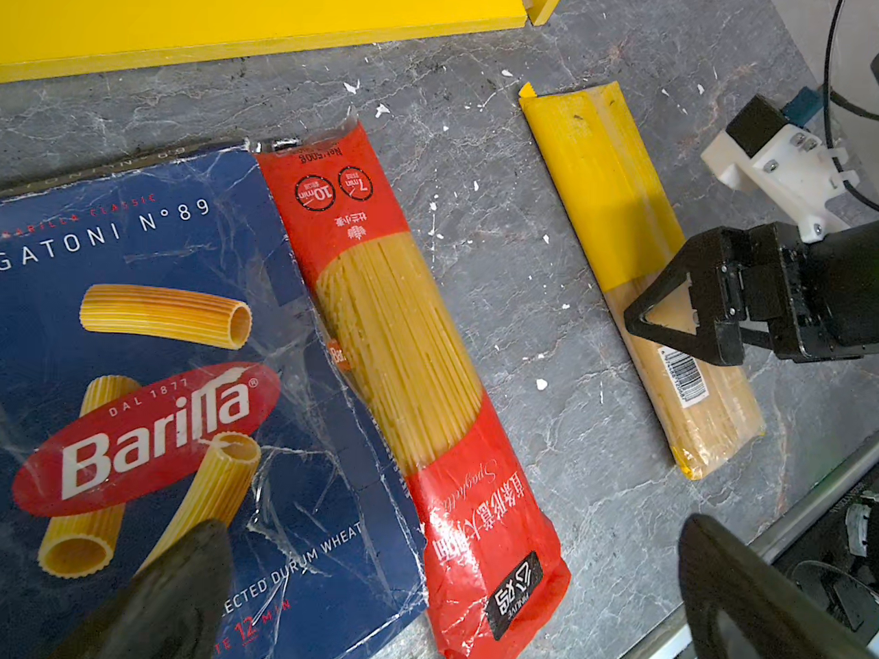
is the rigatoni pack at pixel x=11, y=339 on the gripper's right side
Write 1 for yes and 0 for no.
=> 0
how far the red spaghetti bag at pixel x=482, y=537 from gripper fingers
=> Approximately 146 mm.
